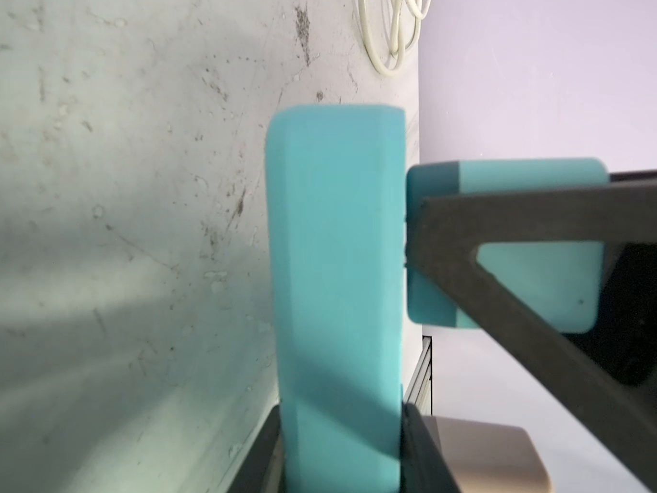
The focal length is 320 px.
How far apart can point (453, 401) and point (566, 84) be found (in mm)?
539

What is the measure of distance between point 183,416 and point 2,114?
3.68 inches

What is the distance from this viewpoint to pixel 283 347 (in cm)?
7.7

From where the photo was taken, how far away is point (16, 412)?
0.08 m

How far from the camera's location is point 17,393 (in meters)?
0.08

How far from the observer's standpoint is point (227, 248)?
0.433ft

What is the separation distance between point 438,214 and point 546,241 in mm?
23

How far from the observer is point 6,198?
2.89 inches

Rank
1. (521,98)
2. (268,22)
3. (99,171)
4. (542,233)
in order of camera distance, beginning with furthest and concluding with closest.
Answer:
(521,98) → (268,22) → (99,171) → (542,233)

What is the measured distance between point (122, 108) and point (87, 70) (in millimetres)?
11

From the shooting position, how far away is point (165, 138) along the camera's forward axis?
0.11 m

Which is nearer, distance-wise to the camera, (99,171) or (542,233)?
(542,233)

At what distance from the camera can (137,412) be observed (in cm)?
10.1

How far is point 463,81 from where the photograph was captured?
0.51m

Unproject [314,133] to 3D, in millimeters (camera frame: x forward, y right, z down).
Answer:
(68, -3, -22)

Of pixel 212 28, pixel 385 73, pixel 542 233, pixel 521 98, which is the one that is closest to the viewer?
pixel 542 233

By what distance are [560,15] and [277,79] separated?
0.53 m

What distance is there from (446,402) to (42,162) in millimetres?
685

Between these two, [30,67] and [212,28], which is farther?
[212,28]

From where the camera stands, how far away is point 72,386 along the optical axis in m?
0.09

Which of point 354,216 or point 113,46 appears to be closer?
point 354,216

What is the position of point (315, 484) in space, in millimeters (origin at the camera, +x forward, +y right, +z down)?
(81, -3, 55)

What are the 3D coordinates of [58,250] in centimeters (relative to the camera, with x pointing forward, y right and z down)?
(8.2, -6.5, 0.1)
